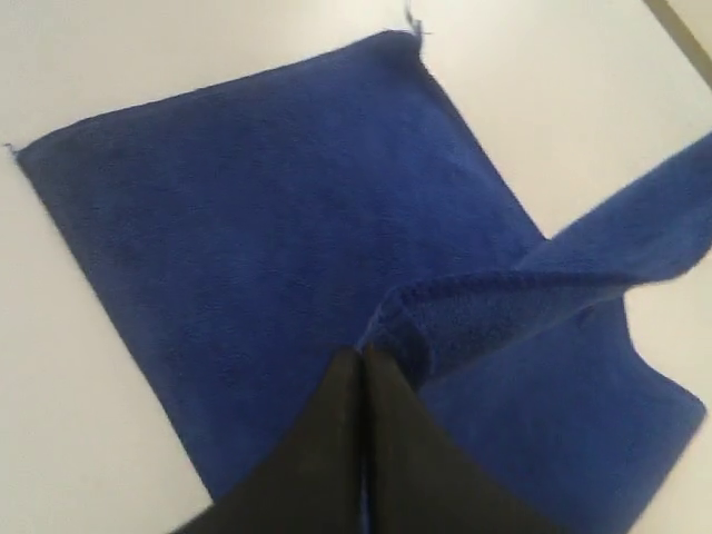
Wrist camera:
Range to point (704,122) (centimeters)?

57.4

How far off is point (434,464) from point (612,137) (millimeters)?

508

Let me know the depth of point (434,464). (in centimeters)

7.4

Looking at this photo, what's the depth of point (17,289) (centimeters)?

29.1

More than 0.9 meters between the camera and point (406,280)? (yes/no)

no

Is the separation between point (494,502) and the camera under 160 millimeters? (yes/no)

yes

